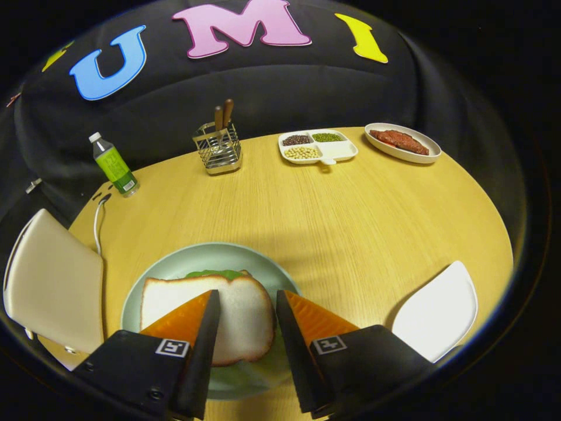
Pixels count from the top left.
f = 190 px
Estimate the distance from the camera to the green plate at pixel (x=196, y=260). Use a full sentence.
The green plate at pixel (x=196, y=260) sits 7.8 inches from the camera.

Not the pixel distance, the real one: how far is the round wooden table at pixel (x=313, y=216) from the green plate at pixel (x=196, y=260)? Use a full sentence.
The 3D distance between the round wooden table at pixel (x=313, y=216) and the green plate at pixel (x=196, y=260) comes to 6.4 inches.

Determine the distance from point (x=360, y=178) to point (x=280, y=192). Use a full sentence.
A straight line from point (x=360, y=178) to point (x=280, y=192) would be 5.6 inches long.

